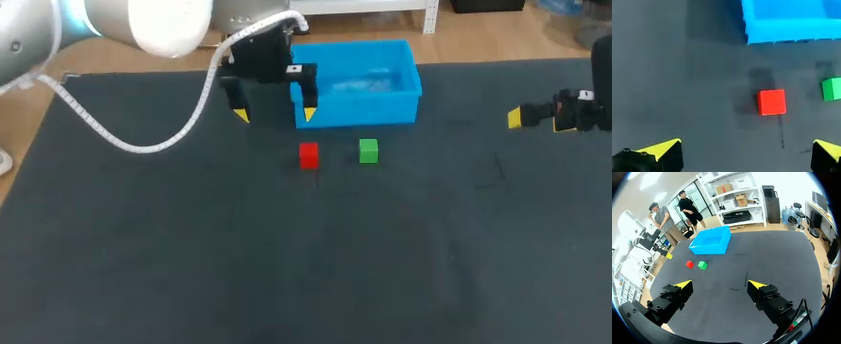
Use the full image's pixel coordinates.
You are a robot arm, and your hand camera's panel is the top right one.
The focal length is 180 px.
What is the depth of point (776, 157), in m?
0.225
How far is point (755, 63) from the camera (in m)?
0.250
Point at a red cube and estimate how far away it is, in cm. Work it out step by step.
Position in the image: (773, 101)
Endpoints: (758, 103), (785, 101)
Size in pixels = √((785 - 758)² + (103 - 101)²) = 27 px
Actual size ≈ 3.4 cm
Depth = focal length × actual size / size in pixels = 180 × 3.4 / 27 = 22.7 cm
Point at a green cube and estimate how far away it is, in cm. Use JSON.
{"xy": [835, 89], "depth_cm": 22.2}
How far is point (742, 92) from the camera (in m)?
0.241
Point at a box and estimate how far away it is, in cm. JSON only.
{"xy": [810, 28], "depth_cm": 20.7}
